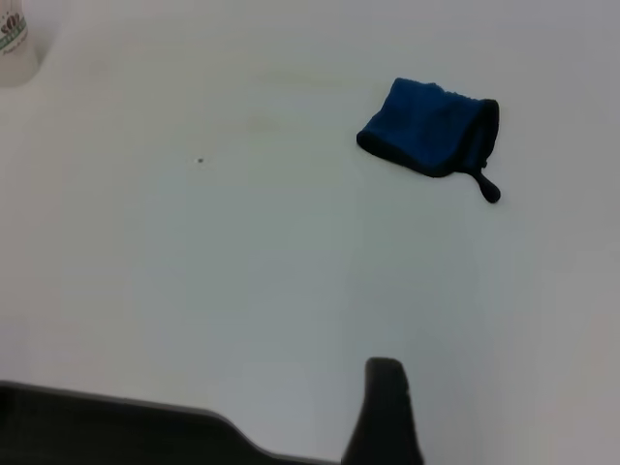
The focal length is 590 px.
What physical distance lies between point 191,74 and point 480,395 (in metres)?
0.448

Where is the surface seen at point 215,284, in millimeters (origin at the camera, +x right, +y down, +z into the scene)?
(-79, 42, 523)

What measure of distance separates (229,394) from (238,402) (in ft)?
0.034

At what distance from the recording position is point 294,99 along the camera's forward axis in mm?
639

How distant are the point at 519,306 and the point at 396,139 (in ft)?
0.664

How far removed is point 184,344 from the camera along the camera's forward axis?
0.494 meters

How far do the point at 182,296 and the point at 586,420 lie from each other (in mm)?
341

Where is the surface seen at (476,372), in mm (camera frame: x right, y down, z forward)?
(138, 109, 478)

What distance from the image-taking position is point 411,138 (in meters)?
0.597

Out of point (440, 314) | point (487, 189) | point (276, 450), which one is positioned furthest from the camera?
point (487, 189)

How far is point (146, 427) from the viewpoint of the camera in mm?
458

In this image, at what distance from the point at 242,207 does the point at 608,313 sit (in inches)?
13.24

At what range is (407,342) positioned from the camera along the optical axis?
49.2cm

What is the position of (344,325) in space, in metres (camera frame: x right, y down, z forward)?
(0.034, 0.075, 0.500)

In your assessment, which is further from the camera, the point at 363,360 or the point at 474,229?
the point at 474,229

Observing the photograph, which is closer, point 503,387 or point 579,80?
point 503,387

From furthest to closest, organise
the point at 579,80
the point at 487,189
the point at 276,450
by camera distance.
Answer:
the point at 579,80, the point at 487,189, the point at 276,450

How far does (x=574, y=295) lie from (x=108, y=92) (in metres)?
0.510

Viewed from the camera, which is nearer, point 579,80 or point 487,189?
point 487,189

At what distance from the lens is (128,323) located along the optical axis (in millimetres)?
505

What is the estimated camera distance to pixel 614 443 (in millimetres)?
447

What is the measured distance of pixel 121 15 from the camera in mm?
710

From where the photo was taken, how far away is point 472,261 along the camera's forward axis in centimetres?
53.2
